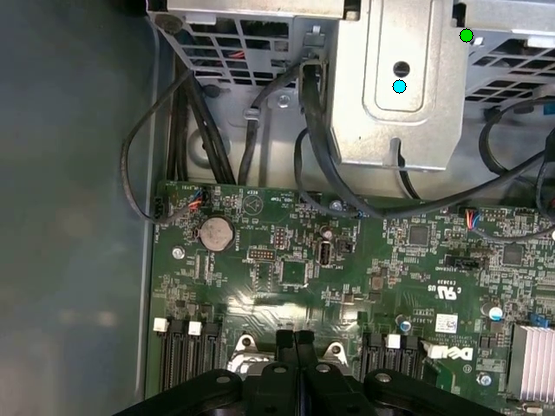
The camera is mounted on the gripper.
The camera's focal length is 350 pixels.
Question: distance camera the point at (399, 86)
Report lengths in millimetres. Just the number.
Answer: 125

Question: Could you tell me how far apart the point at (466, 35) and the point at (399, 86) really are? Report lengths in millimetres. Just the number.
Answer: 31

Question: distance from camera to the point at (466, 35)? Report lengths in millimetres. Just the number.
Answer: 124

